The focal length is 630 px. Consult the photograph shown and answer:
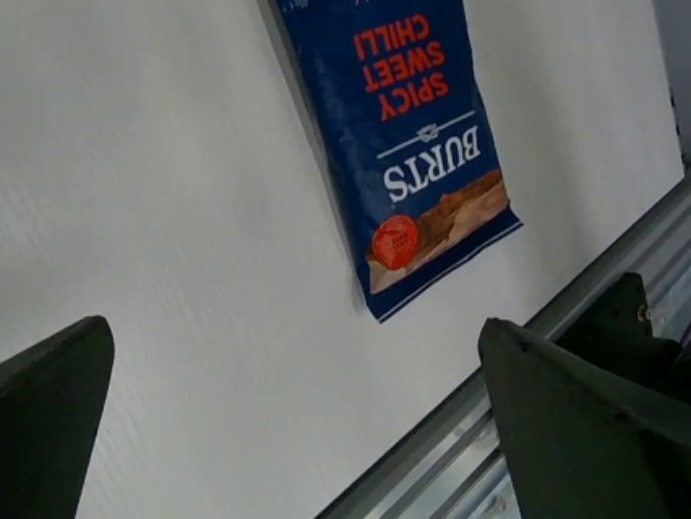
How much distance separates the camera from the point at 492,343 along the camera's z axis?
0.482ft

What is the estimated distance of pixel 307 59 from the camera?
30.9 centimetres

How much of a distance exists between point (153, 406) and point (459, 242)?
0.202 metres

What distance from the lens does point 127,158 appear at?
27.0cm

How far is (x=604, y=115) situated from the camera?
51.9 centimetres

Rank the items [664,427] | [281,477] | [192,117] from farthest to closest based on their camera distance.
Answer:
[281,477]
[192,117]
[664,427]

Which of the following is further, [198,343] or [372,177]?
[372,177]

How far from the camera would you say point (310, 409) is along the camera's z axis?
0.340 metres

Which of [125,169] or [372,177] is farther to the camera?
[372,177]

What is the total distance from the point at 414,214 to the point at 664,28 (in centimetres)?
43.9

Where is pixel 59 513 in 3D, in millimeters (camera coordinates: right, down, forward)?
(-54, 48, 115)

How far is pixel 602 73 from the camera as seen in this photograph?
1.686 ft

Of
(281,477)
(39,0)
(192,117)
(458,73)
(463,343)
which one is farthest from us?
(463,343)

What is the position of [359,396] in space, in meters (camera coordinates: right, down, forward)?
(0.007, 0.078, 0.363)

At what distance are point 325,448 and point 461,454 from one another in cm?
11.7

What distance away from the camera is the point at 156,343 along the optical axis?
11.11 inches

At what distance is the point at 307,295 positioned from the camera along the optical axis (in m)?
0.335

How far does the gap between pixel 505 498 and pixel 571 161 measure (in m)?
0.254

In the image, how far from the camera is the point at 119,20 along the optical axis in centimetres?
26.4

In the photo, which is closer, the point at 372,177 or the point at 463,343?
the point at 372,177

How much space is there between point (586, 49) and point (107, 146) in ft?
1.276

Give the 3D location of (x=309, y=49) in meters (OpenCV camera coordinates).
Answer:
(-0.018, -0.103, 0.308)

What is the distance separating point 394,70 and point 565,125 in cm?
19.8
